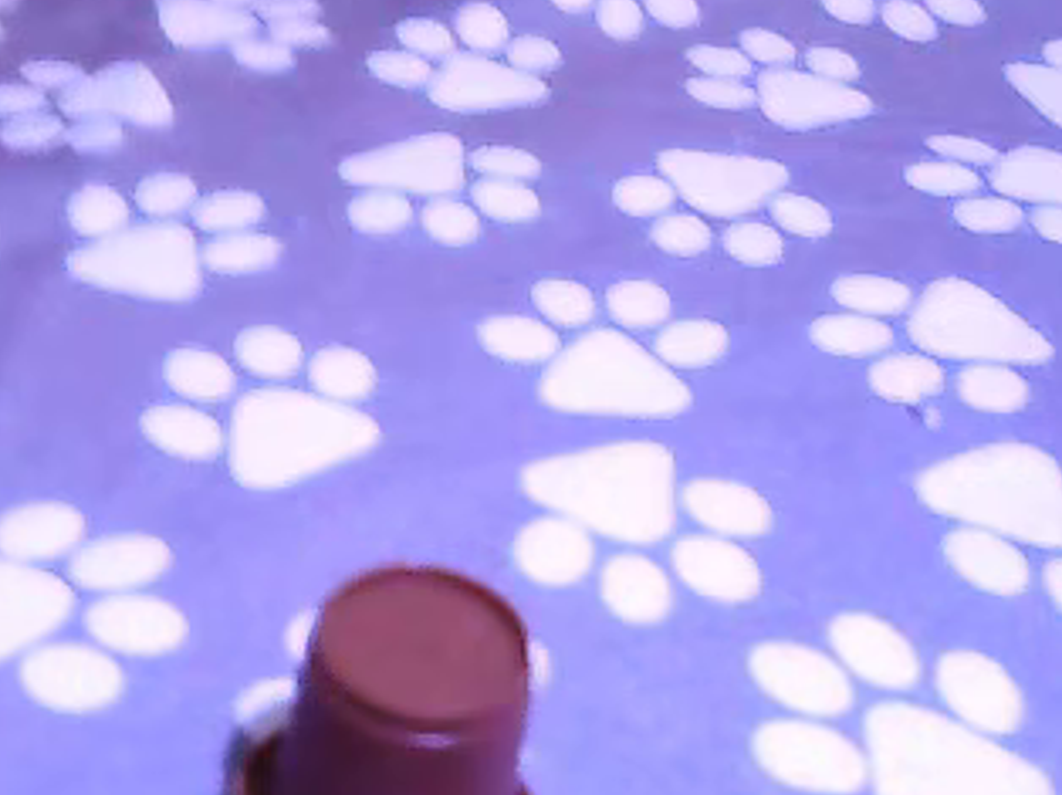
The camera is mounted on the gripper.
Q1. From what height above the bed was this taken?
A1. 13.1 centimeters

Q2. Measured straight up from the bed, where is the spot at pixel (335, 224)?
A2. 0.0 centimeters

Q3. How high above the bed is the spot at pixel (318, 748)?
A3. 2.3 centimeters

